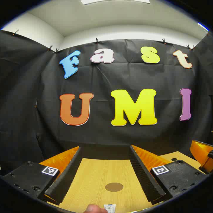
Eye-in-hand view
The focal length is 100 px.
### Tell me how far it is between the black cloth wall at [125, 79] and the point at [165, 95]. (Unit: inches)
Best guess: 14.1 in.

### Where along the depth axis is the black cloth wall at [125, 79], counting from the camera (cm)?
Maybe 72.4 cm.

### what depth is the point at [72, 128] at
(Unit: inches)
About 25.9 in.

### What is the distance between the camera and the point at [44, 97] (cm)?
Depth: 68.0 cm.

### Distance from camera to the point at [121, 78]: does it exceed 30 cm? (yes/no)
yes

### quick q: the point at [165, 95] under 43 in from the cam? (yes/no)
yes

